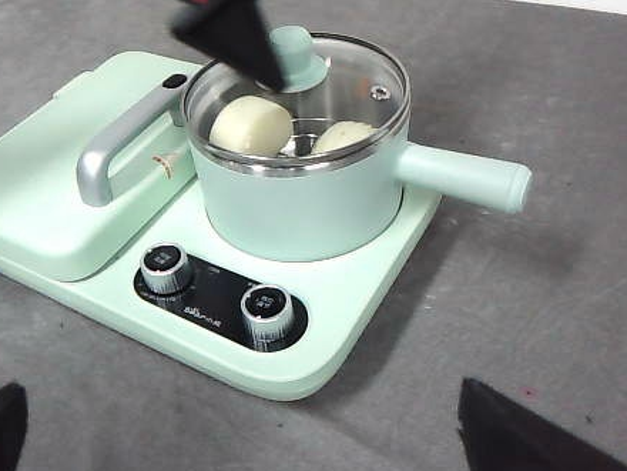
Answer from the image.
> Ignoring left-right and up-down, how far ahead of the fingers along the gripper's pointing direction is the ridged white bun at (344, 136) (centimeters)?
32 cm
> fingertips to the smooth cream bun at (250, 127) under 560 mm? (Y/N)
Y
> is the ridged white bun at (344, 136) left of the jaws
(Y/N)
N
